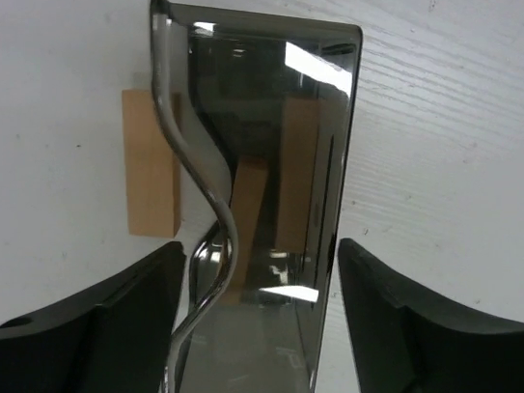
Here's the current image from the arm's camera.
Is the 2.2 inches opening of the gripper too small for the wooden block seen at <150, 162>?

no

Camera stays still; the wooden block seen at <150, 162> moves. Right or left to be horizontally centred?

right

